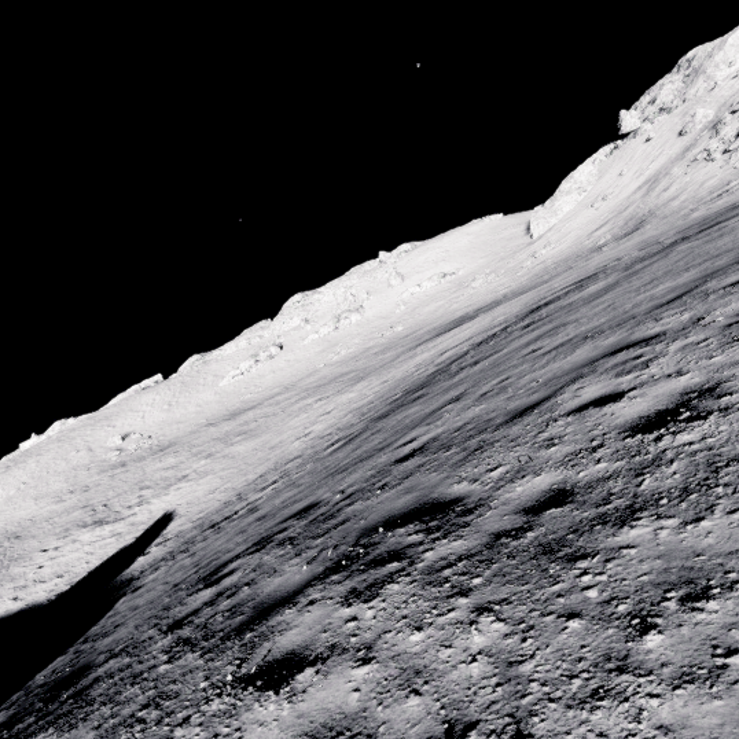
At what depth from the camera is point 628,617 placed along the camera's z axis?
2027mm

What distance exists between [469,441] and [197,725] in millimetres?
4403

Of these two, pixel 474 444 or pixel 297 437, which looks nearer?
pixel 474 444

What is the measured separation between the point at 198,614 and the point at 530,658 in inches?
185

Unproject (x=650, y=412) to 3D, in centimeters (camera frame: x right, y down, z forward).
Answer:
(254, 41, 414)

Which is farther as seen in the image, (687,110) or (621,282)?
(687,110)

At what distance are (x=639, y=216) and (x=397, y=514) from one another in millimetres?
51138

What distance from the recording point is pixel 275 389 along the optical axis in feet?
205

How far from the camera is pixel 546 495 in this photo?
3.60 metres

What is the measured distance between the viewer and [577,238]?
54.2 metres

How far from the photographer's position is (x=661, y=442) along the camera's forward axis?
3.56 m

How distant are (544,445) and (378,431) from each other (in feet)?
29.0

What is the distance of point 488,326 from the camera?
24.3 metres

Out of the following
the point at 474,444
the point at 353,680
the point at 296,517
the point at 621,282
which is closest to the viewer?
the point at 353,680

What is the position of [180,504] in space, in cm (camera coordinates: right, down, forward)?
(-1387, 996, 3090)

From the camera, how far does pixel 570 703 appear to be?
1.73 metres

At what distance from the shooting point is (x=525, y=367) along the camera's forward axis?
9.11 metres

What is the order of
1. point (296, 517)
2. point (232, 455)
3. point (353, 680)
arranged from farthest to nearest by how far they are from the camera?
point (232, 455)
point (296, 517)
point (353, 680)

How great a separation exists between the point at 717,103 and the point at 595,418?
6419cm

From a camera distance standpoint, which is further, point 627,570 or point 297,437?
point 297,437

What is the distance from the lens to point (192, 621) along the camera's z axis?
5.12 meters

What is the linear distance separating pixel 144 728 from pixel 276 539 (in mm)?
3935

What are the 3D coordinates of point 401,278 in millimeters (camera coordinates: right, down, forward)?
(5410, -15793, 78621)
